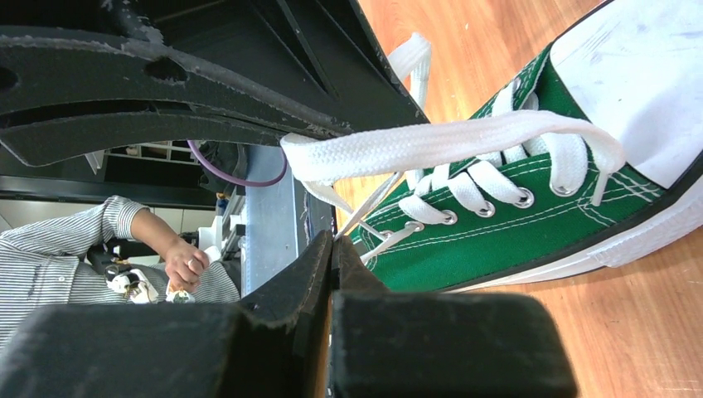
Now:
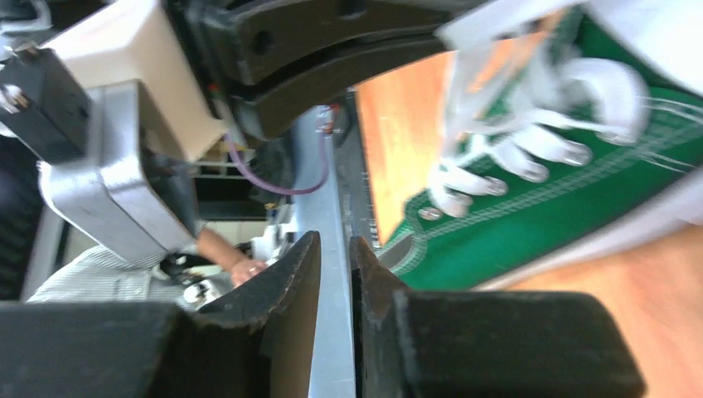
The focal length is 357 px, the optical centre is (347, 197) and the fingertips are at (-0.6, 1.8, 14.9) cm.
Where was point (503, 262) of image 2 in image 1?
[447, 282]
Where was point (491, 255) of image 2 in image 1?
[436, 275]
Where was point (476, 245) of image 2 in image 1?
[424, 264]
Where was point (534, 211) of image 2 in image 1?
[479, 241]
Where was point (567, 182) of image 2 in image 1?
[511, 220]
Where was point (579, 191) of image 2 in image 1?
[520, 228]
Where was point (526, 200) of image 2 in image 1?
[472, 230]
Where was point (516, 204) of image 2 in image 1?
[463, 233]
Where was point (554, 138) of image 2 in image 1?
[506, 183]
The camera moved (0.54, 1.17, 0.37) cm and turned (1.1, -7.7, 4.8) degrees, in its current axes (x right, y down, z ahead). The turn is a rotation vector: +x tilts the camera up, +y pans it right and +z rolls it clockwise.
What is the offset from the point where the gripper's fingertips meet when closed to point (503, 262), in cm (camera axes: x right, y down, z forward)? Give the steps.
In image 1: (447, 282)
Lens distortion: small
Corrected for the turn = (447, 282) rotated by (-1.1, 7.7, -4.8) degrees = (509, 283)
Disparity in y = 283 - 262 = 21 px
Pixels from centre = 283 - 197 = 86 px
Depth = (focal length * move down - pixels from centre * move ahead) / disparity = (357 * 1.17 - 86 * 0.37) / 21 = (417.69 - 31.82) / 21 = 385.87 / 21 = 18.4 cm
Right of the camera = (x - centre x) * depth / focal length = (503 - 347) * 18.4 / 357 = 8.0 cm
Down from the camera = (y - centre y) * depth / focal length = (262 - 197) * 18.4 / 357 = 3.4 cm
Offset = (right, down, depth) - fingertips = (8.0, 3.4, 18.4) - (-0.6, 1.8, 14.9) = (8.6, 1.6, 3.5) cm
Would the fingertips close on that exact spot? no
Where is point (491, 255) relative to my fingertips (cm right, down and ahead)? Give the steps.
In image 1: (436, 275)
Lens distortion: small
Corrected for the turn = (436, 275) rotated by (-1.1, 7.7, -4.8) degrees = (496, 276)
Disparity in y = 276 - 255 = 21 px
Pixels from centre = 276 - 197 = 79 px
Depth = (focal length * move down - pixels from centre * move ahead) / disparity = (357 * 1.17 - 79 * 0.37) / 21 = (417.69 - 29.23) / 21 = 388.46 / 21 = 18.5 cm
Right of the camera = (x - centre x) * depth / focal length = (491 - 347) * 18.5 / 357 = 7.5 cm
Down from the camera = (y - centre y) * depth / focal length = (255 - 197) * 18.5 / 357 = 3.0 cm
Offset = (right, down, depth) - fingertips = (7.5, 3.0, 18.5) - (-0.6, 1.8, 14.9) = (8.1, 1.2, 3.6) cm
Would the fingertips close on that exact spot? no
